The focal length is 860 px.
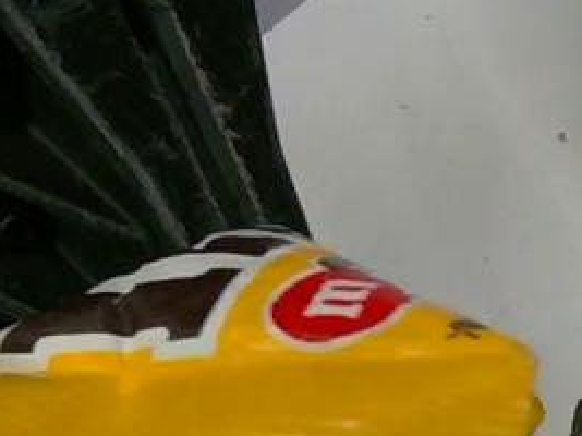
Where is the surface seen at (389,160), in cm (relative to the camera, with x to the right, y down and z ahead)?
(6.2, -3.6, 53.9)

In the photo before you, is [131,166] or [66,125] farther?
[66,125]

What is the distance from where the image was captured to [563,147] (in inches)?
18.01

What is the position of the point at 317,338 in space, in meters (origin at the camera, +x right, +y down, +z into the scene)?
(0.002, 0.011, 0.075)

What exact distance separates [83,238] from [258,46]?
0.042 metres

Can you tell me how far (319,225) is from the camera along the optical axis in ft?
1.807

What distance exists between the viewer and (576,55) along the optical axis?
481 mm

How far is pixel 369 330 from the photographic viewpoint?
7.4 cm

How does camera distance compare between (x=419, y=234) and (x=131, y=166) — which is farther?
(x=419, y=234)

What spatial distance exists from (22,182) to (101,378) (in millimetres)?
70

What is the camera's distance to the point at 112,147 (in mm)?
119

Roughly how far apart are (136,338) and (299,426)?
18mm

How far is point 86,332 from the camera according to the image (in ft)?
0.275

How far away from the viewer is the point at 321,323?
3.00 inches

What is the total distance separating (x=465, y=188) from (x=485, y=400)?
429 mm

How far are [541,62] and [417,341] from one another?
17.93 inches

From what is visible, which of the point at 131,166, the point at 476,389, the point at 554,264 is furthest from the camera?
the point at 554,264

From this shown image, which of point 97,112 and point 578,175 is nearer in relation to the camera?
point 97,112

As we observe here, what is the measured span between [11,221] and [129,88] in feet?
0.149

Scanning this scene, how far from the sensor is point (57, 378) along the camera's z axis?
0.080m

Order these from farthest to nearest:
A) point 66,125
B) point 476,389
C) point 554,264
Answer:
point 554,264
point 66,125
point 476,389

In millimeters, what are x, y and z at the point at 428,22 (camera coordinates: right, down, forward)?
(91, -128, 574)

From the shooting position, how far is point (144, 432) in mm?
75
